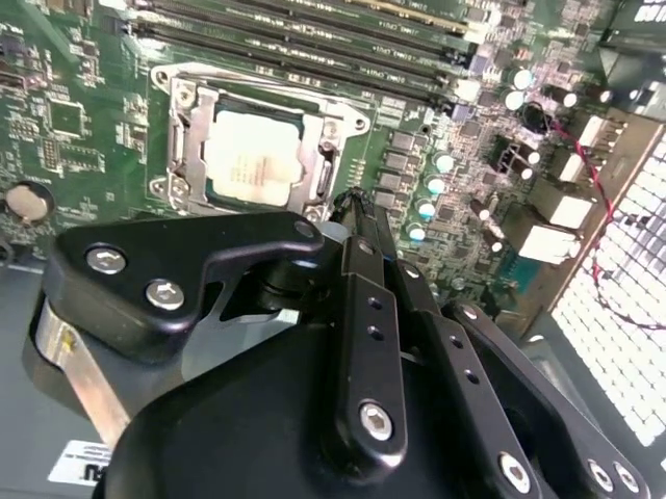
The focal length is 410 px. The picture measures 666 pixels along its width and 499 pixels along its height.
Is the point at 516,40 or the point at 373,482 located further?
the point at 516,40

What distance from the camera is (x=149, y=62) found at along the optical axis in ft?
0.614

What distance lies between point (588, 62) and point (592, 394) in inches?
5.85

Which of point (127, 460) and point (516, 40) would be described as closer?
point (127, 460)

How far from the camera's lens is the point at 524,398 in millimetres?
98

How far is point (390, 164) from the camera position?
0.670ft

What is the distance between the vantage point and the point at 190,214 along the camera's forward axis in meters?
0.221

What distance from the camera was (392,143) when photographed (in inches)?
7.83

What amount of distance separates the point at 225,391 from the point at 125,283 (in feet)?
0.085

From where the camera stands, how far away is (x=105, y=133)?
0.204 metres

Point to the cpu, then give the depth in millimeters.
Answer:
[255,156], 201 millimeters

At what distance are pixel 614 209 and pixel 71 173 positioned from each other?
0.266m

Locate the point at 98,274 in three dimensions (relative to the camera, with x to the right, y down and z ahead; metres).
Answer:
(-0.040, 0.005, 0.070)

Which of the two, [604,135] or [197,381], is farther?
[604,135]

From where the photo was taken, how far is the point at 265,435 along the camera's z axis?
6.3 cm

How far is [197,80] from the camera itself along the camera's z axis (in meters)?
0.188

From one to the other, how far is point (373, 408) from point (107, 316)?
0.153ft

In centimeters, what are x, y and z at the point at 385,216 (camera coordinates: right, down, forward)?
(2.1, -1.2, 16.2)
